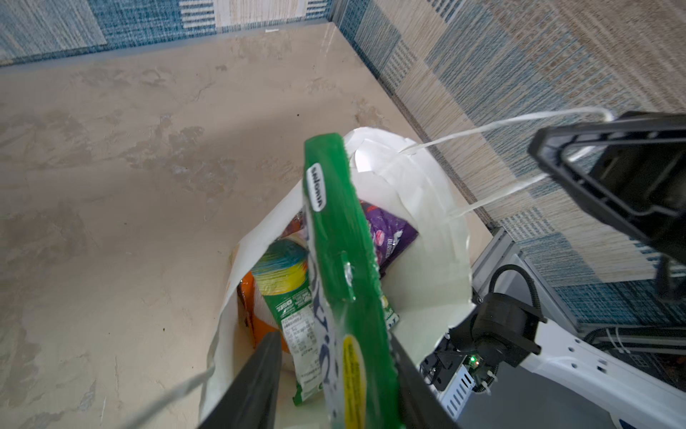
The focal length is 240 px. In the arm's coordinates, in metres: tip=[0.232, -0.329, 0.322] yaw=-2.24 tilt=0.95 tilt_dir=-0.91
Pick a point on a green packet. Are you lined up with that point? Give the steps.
Green packet: at (358, 341)
Where the gripper would land if lowered straight down: (327, 345)
Offset right in the image: about 0.004 m
Offset up in the image: about 0.002 m
Image right, in the arm's axes = (cos(yaw), sin(yaw)) = (cos(-2.24), sin(-2.24)) = (-0.620, -0.784)
Image up, in the arm's axes = (-sin(yaw), cos(yaw)) = (0.784, -0.620)
Move = offset right * image right + offset up * image up = 0.004 * (-0.620, -0.784) + 0.002 * (0.784, -0.620) = (-0.001, -0.004) m
New position = tip + move = (0.232, -0.329) + (-0.001, -0.004) = (0.231, -0.333) m
Length of the move = sqrt((-0.001)^2 + (-0.004)^2) = 0.004 m
Lined up (within 0.02 m)? 0.004 < 0.02, so yes
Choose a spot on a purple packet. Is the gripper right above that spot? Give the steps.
Purple packet: at (394, 233)
Where the gripper would land if lowered straight down: (327, 345)
Offset right in the image: about 0.122 m
Offset up in the image: about 0.098 m
Image right, in the arm's axes = (cos(yaw), sin(yaw)) = (cos(-2.24), sin(-2.24)) = (-0.620, -0.784)
Image up, in the arm's axes = (-sin(yaw), cos(yaw)) = (0.784, -0.620)
Move = offset right * image right + offset up * image up = 0.122 * (-0.620, -0.784) + 0.098 * (0.784, -0.620) = (0.001, -0.156) m
New position = tip + move = (0.232, -0.329) + (0.001, -0.156) = (0.233, -0.485) m
Length of the move = sqrt(0.001^2 + (-0.156)^2) = 0.156 m
Lined up (within 0.02 m)? 0.156 >= 0.02, so no
